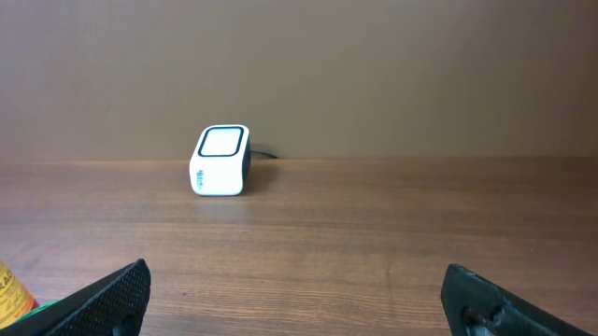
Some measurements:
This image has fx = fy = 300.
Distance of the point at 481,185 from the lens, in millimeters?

506

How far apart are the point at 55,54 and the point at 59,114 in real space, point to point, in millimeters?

127

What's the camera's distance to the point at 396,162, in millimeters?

600

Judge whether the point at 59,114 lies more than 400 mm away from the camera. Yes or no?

Yes

